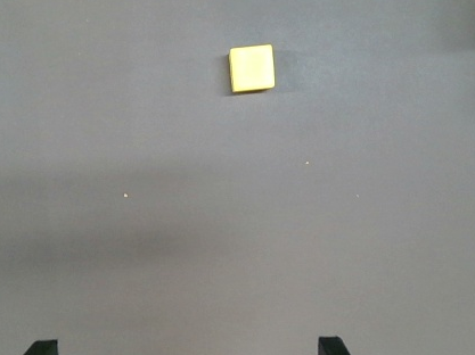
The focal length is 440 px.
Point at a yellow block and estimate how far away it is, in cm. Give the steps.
Pixel: (252, 62)
Edge pixels: (250, 47), (254, 90)
Apparent span = sqrt((254 - 250)^2 + (90 - 47)^2) = 43 px
Real span ≈ 5.0 cm
Distance = focal length * real span / apparent span = 440 * 5.0 / 43 = 51.2 cm
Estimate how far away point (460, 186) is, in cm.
57.8
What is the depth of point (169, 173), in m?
0.583
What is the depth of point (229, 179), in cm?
58.3
